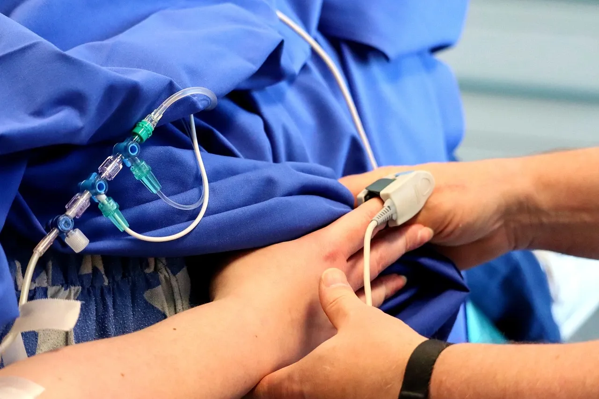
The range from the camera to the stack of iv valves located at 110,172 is 23 inches.
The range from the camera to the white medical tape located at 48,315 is 22 inches.
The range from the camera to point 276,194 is 25 inches.
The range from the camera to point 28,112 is 22 inches.
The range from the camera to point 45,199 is 23 inches.
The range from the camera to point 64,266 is 24 inches.
